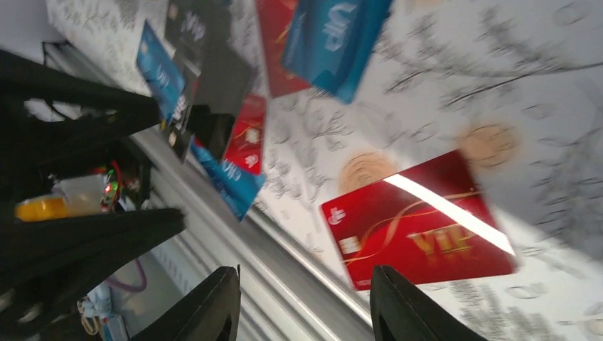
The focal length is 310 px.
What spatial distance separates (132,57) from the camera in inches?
12.25

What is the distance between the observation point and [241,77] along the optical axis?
0.20m

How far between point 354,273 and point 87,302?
67.1cm

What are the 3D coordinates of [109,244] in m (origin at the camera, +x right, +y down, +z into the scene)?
(-0.076, 0.028, 0.118)

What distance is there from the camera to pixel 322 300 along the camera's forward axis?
195 mm

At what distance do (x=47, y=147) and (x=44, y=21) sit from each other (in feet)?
1.70

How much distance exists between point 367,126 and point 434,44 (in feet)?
0.15

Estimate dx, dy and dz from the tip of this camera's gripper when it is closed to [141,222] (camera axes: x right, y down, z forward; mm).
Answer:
(-67, -14, 28)

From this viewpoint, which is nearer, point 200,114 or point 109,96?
point 109,96

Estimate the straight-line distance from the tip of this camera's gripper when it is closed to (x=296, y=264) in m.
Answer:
0.11

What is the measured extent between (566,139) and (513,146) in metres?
0.01

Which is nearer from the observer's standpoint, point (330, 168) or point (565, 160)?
point (565, 160)

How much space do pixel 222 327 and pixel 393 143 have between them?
0.10 metres

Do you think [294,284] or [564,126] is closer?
[564,126]

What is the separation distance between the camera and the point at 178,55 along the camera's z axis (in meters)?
0.25

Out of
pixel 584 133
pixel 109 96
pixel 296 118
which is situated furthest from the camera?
pixel 296 118

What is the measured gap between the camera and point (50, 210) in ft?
2.07

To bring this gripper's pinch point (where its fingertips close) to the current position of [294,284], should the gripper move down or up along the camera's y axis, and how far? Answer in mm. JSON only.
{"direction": "down", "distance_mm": 43}

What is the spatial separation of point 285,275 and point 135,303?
0.37 metres

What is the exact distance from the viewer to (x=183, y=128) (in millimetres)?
268

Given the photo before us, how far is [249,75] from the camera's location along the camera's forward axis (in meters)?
0.20

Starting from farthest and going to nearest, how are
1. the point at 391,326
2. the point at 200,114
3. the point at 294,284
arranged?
1. the point at 200,114
2. the point at 294,284
3. the point at 391,326

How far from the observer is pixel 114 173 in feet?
1.19

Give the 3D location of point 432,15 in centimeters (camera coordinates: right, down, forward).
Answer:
(5.2, -6.3, 12.1)

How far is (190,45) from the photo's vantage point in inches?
9.33

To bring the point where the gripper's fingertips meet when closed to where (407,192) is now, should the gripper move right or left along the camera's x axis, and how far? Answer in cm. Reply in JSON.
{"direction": "right", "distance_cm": 4.7}

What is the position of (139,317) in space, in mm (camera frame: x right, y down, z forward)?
(-252, 223, 467)
